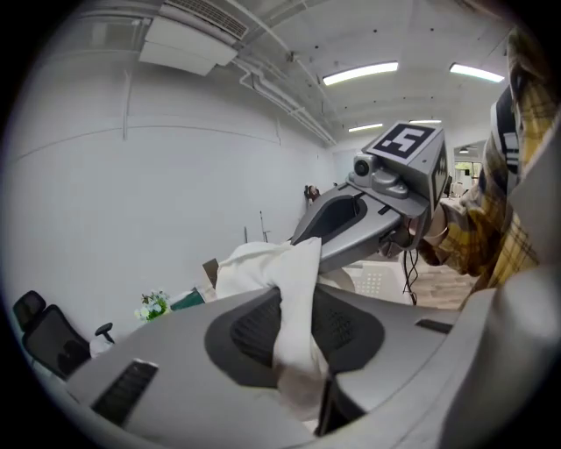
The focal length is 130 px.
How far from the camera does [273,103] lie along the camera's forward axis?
2.283 m

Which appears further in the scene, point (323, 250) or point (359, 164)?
point (359, 164)

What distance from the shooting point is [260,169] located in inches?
82.01

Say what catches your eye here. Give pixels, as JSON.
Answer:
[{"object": "basket", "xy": [375, 280]}]

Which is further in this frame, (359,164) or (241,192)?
(241,192)

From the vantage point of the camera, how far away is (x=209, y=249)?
1.373 meters

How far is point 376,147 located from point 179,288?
171.8 centimetres

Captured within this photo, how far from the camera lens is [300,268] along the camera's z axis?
112 mm

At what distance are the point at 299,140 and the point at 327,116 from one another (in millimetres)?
1915

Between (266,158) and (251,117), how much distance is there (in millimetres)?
742

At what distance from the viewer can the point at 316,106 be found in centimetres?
296.9

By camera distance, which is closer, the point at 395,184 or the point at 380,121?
the point at 395,184

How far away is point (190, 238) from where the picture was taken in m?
1.198

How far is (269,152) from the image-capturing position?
2260 millimetres

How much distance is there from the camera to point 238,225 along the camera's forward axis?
1.746m

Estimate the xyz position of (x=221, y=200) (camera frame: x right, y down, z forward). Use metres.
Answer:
(-0.838, -0.263, 1.516)

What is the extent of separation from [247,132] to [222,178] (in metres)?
0.920

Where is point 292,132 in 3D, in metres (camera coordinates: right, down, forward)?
(0.073, -2.198, 2.916)
